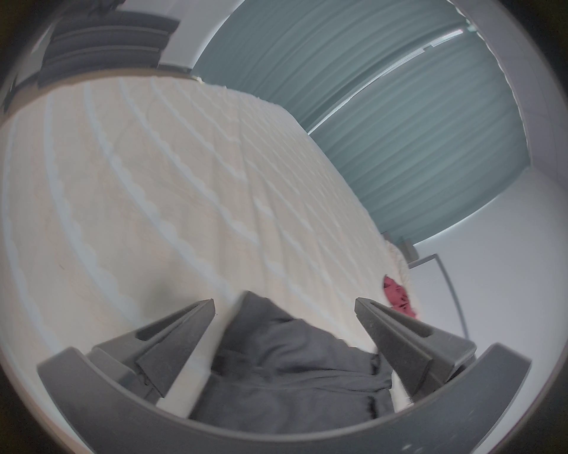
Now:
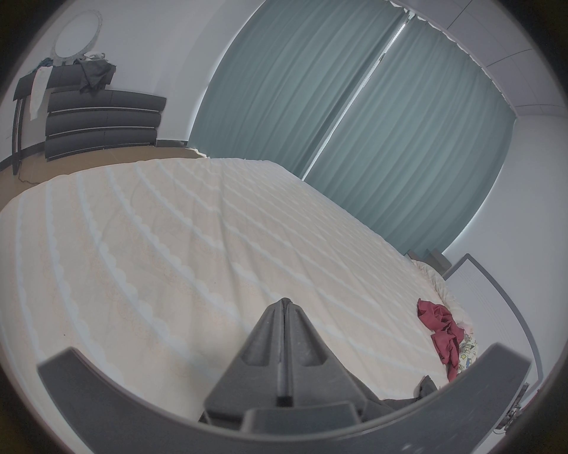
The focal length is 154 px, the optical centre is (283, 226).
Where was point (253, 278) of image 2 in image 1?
[269, 214]
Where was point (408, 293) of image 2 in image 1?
[378, 267]
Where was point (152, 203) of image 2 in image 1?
[171, 121]
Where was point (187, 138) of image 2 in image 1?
[192, 66]
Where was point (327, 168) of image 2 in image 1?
[335, 130]
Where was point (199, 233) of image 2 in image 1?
[220, 160]
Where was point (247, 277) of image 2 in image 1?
[265, 212]
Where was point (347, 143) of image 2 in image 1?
[363, 113]
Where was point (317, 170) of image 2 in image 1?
[324, 130]
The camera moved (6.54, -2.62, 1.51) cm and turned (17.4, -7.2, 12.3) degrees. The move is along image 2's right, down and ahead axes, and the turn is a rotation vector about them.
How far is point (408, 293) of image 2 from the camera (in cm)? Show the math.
In image 1: (378, 267)
Lens distortion: too large to triangulate
Estimated depth ≈ 54.1 cm
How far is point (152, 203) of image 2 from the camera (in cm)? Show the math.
In image 1: (171, 121)
Lens distortion: too large to triangulate
Estimated depth ≈ 24.9 cm
